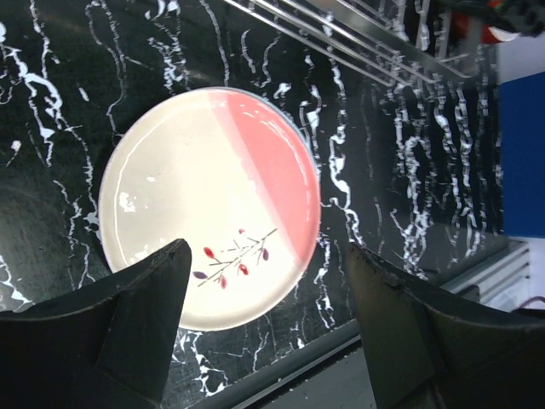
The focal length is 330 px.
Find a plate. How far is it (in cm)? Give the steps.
Position in the image: (213, 170)
Edge pixels: (126, 134), (301, 276)
Size in the image = sqrt((301 - 126)**2 + (276 - 134)**2) = 225 px
Actual size ~ 20.7 cm
Depth = focal length * actual size / size in the image = 330 * 20.7 / 225 = 30.4 cm
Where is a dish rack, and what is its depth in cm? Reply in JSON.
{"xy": [349, 31], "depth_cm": 38.8}
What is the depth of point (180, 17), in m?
0.286
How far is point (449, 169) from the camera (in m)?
0.513
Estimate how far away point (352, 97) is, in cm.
39.7
